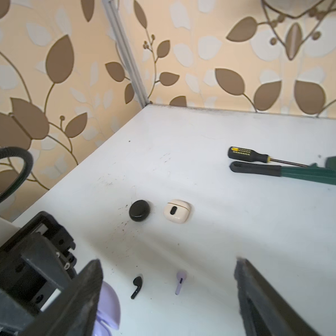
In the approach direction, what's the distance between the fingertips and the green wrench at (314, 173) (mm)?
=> Approximately 257mm.
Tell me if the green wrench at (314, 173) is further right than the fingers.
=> yes
